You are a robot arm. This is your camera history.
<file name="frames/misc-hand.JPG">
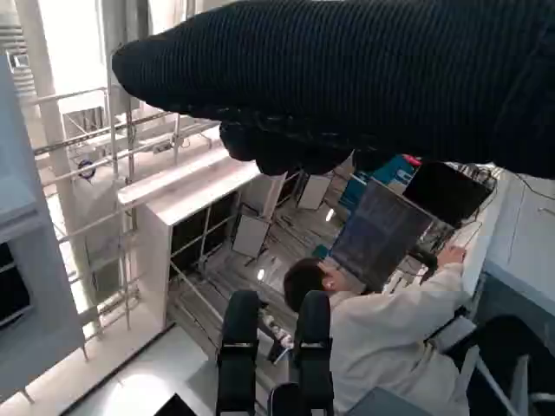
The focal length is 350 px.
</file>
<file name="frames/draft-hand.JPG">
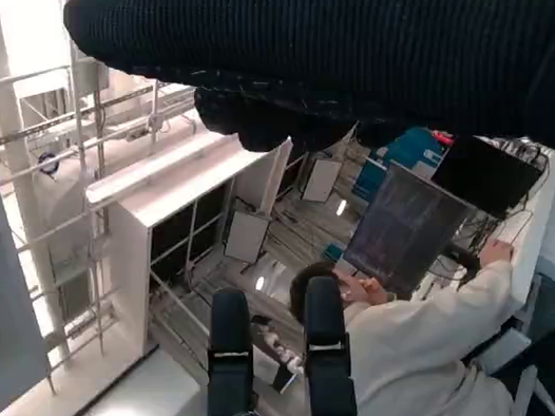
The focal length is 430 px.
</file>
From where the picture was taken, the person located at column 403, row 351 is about 83.0 cm away.
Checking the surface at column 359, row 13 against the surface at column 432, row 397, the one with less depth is the surface at column 359, row 13.
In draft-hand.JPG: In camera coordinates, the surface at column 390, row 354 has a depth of 83.2 cm.
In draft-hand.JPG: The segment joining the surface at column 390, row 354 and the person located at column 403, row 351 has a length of 2.7 cm.
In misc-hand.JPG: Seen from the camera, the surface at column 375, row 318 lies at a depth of 83.2 cm.
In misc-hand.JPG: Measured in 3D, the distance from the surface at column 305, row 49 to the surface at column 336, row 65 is 0.6 cm.
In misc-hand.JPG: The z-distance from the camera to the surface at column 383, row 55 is 5.8 cm.
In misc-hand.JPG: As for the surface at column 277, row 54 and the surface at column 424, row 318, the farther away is the surface at column 424, row 318.
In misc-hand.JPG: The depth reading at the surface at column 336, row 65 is 6.1 cm.
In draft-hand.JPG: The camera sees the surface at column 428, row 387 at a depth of 84.1 cm.
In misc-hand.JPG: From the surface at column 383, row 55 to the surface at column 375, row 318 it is 85.6 cm.
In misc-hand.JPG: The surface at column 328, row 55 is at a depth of 6.2 cm.
